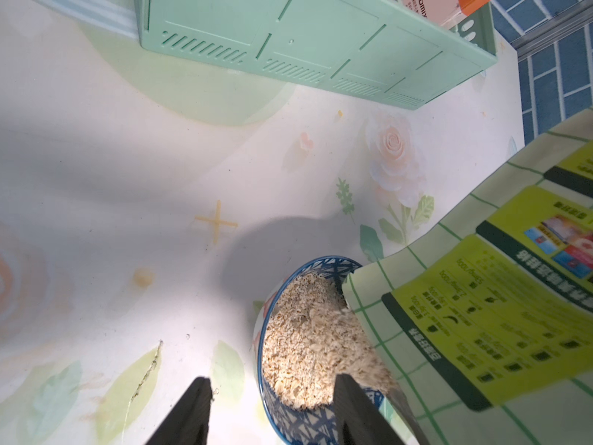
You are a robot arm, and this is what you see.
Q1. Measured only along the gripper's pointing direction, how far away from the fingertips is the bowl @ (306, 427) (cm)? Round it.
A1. 4 cm or so.

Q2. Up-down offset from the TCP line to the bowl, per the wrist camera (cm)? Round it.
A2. Moving 11 cm down aligns it.

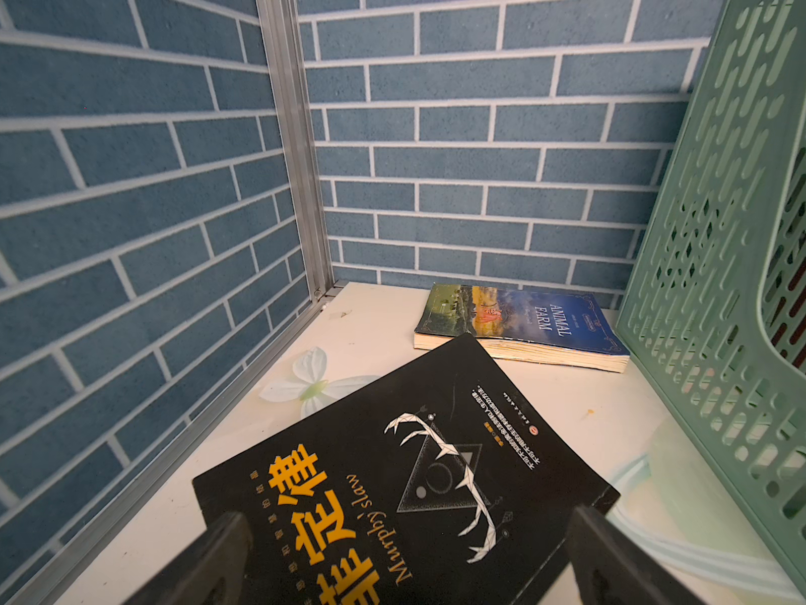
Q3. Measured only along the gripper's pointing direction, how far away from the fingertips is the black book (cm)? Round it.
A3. 7 cm or so.

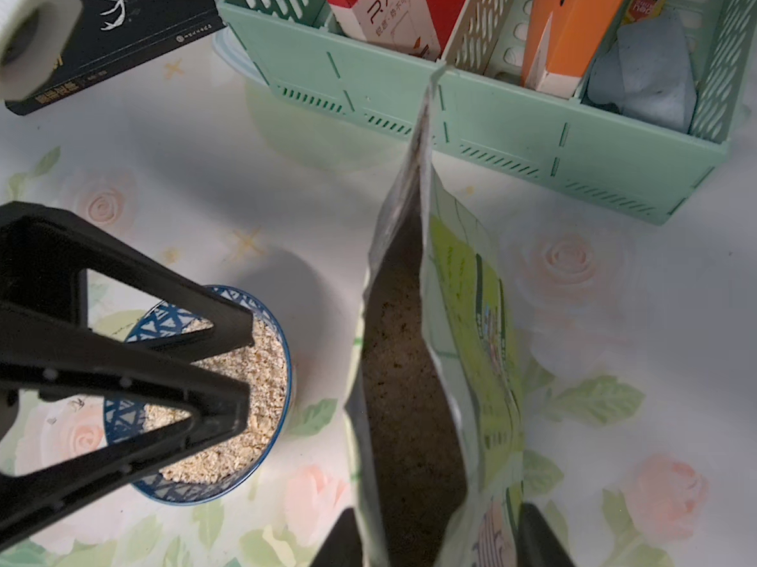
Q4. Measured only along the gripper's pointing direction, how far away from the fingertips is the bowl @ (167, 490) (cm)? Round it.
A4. 11 cm or so.

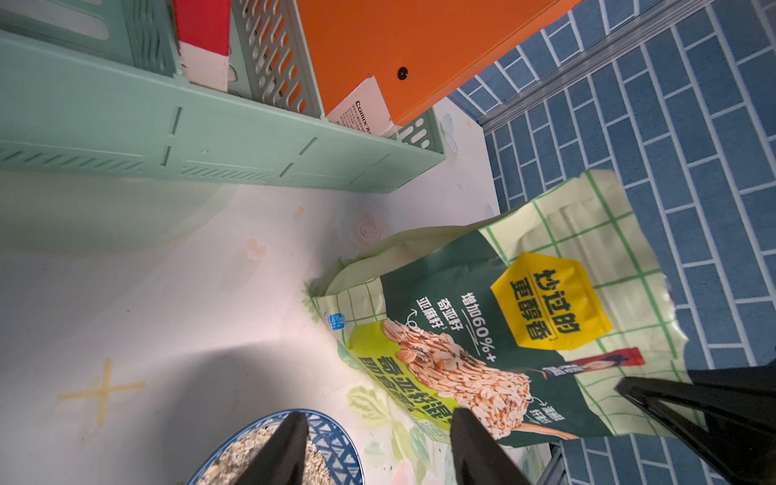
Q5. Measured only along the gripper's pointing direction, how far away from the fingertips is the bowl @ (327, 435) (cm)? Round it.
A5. 5 cm or so.

